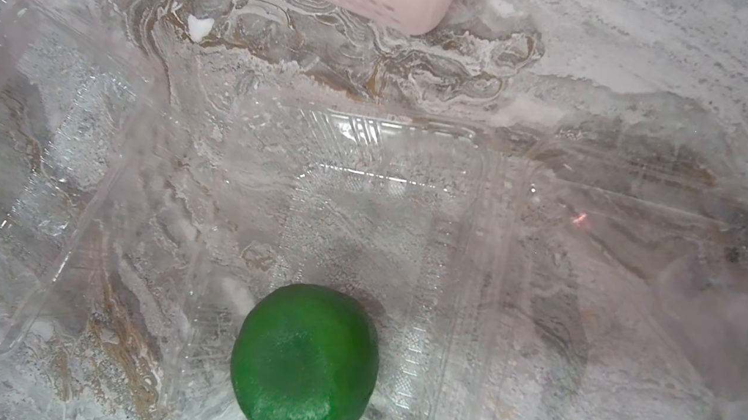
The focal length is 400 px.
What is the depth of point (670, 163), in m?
0.204
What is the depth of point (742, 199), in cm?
19.6
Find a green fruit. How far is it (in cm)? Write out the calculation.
Location: (306, 350)
Opposite edges: (237, 337), (371, 392)
Size in pixels = √((371 − 237)² + (392 − 337)²) = 145 px
Real size ≈ 6.5 cm
Distance = focal length × real size / size in pixels = 400 × 6.5 / 145 = 17.9 cm
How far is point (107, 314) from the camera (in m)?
0.265
